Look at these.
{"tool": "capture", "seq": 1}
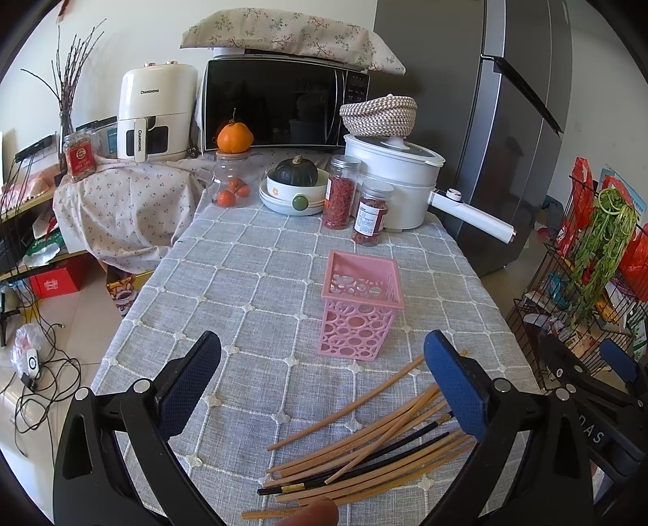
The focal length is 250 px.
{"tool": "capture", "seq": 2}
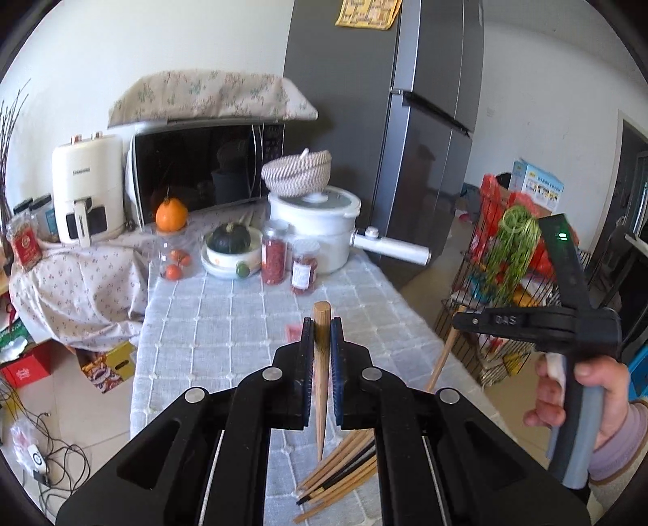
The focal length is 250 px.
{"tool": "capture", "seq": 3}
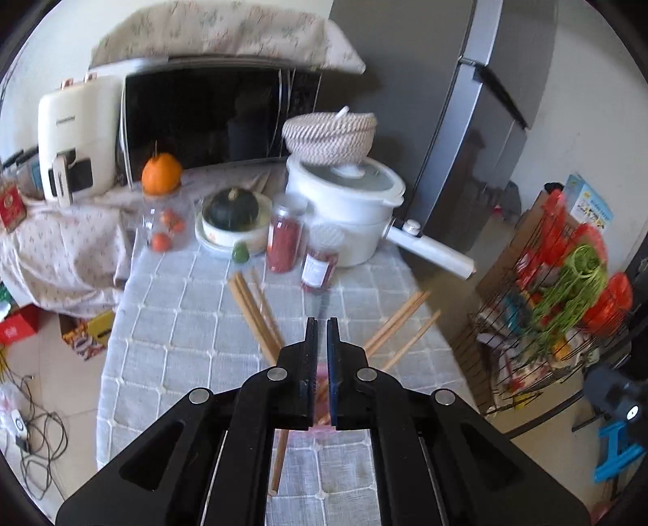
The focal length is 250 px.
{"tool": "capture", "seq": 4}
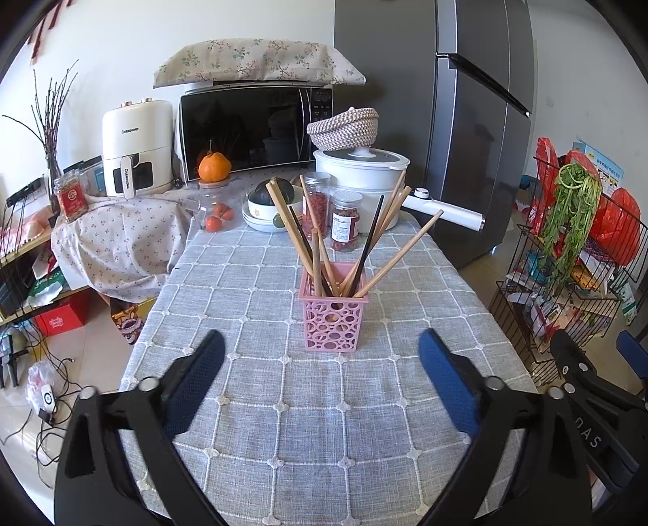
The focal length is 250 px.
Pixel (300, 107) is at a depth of 63 cm.
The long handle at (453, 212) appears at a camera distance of 51 cm.
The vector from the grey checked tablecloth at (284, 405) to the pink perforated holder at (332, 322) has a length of 12 cm.
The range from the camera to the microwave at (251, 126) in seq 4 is 60 cm.
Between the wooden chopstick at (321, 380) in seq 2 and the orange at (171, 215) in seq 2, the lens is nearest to the wooden chopstick.
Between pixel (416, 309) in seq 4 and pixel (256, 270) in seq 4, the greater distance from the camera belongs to pixel (256, 270) in seq 4.
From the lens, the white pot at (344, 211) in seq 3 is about 42 cm away.
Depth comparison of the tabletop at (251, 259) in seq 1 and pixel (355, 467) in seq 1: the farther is the tabletop at (251, 259) in seq 1.
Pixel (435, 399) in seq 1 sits 24 cm from the camera.
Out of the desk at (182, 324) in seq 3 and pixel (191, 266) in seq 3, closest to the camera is the desk at (182, 324) in seq 3.
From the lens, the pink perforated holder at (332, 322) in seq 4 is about 30 cm away.
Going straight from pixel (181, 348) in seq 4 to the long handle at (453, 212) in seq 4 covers 60 cm.
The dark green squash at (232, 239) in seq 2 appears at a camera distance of 58 cm.
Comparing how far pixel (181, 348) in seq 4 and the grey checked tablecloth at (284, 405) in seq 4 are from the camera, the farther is pixel (181, 348) in seq 4.
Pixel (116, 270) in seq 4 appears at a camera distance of 56 cm.
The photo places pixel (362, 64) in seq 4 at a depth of 71 cm.
